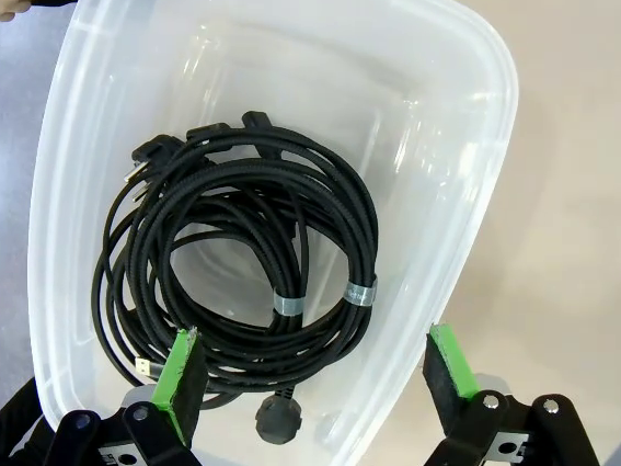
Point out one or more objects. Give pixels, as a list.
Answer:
- clear plastic bin (448, 108)

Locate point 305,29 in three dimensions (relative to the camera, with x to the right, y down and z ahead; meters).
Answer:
(-0.004, -0.122, 0.218)

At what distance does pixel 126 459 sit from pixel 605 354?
0.39 m

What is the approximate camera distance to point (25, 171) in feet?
4.14

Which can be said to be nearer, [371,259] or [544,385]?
[371,259]

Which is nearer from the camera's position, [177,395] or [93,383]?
[177,395]

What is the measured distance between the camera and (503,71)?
142mm

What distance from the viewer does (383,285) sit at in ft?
0.94

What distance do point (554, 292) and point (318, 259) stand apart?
0.20 m

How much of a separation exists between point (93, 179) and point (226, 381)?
0.496ft

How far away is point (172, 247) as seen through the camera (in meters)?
0.25

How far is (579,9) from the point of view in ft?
0.72

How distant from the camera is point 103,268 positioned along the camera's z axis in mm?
232

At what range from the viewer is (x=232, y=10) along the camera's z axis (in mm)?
211

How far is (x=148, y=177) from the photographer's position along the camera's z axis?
0.752 feet

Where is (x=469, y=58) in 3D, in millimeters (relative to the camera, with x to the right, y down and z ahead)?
(69, -76, 153)

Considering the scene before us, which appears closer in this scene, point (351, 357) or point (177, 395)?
point (177, 395)

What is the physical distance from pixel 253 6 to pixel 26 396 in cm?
149.0
